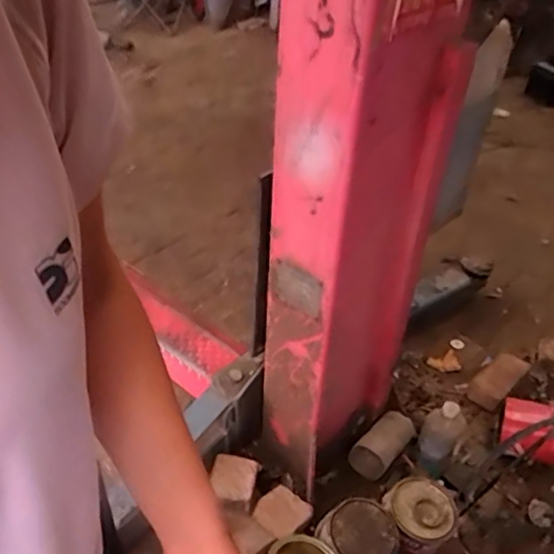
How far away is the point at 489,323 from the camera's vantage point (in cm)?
212.9

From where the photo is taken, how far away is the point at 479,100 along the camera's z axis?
4.314 ft

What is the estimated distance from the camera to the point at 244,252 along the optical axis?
2424mm

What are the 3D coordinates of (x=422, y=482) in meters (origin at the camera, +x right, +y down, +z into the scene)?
(0.337, 0.479, 1.382)

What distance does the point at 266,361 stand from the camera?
4.658ft

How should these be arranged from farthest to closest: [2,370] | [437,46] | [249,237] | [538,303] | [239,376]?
1. [249,237]
2. [538,303]
3. [239,376]
4. [437,46]
5. [2,370]

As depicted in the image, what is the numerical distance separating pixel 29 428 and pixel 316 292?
0.964 metres

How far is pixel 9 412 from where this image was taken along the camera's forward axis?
23.2 centimetres

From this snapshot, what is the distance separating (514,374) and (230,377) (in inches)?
35.52

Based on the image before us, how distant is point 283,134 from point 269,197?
13.3 centimetres

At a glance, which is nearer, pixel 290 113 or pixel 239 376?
pixel 290 113

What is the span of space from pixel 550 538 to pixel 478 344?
68.9 centimetres

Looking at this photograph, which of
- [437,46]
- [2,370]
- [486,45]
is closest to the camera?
[2,370]

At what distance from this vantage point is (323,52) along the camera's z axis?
970 millimetres

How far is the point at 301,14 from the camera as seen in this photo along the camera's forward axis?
97.2 centimetres

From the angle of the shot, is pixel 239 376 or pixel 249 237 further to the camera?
pixel 249 237

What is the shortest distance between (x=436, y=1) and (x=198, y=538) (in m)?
0.869

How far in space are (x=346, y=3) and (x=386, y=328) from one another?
697mm

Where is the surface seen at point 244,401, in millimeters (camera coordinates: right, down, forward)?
(-86, 325, 1543)

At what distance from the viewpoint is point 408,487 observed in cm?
136.5

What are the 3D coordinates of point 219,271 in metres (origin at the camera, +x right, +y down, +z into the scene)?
(-0.234, -0.019, 2.440)

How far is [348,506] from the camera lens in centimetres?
130.0

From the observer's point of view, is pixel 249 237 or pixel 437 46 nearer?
pixel 437 46
